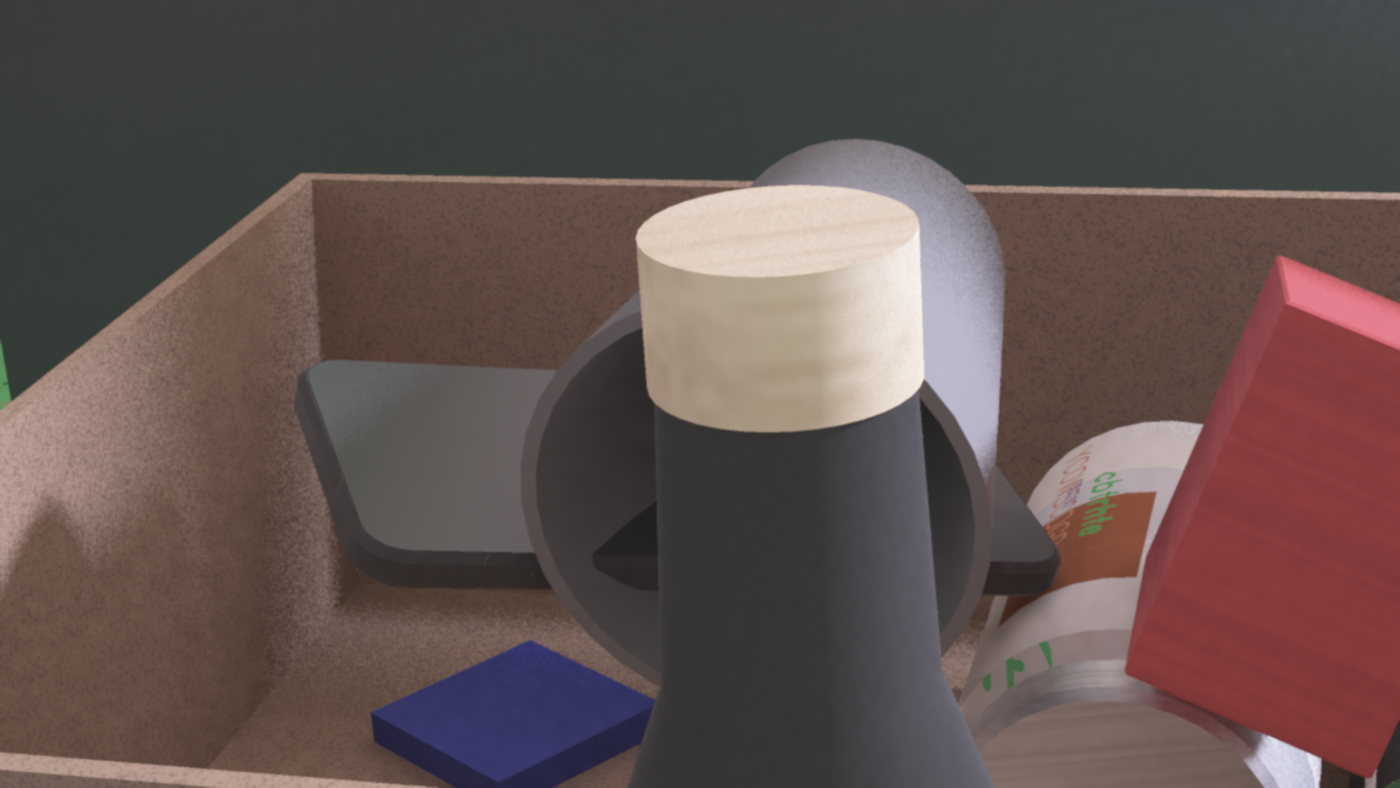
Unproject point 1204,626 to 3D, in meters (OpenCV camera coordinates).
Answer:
(0.084, 0.039, 0.442)

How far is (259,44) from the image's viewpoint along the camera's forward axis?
3.494 feet

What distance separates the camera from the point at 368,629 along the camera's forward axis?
709 mm

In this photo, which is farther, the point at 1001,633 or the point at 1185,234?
the point at 1185,234

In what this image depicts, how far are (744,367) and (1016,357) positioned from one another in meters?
0.396

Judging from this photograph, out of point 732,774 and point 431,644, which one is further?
point 431,644

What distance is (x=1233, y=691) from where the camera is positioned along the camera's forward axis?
1.452ft

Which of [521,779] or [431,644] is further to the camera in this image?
[431,644]

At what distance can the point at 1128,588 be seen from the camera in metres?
0.537

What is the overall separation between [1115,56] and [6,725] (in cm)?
62.9

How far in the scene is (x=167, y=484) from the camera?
618mm

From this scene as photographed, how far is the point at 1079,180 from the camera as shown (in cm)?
107.8

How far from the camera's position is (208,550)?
64.0cm

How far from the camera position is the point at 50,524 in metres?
0.565

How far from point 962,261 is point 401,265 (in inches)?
8.52

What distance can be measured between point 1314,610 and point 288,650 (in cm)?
32.7

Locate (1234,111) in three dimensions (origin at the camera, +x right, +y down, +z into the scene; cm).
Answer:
(21.4, -11.3, 106.6)
